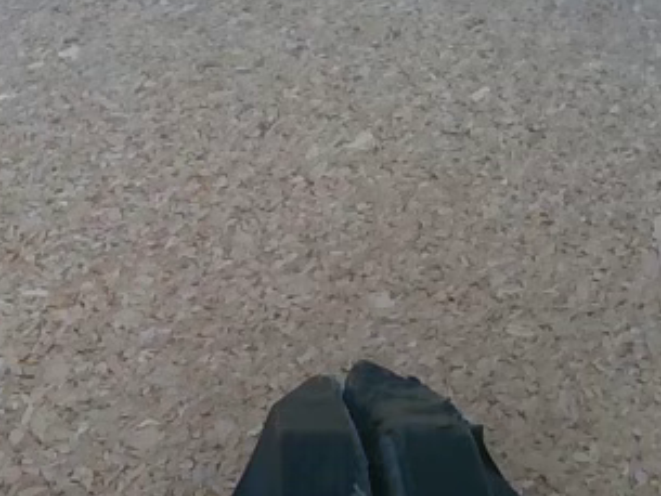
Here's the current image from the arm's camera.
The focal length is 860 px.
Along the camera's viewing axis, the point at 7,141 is 6 inches out.
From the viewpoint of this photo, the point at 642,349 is 5 inches away.
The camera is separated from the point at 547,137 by 6 inches.
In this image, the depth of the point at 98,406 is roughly 4 inches.
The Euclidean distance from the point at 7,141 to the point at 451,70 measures 3 inches.
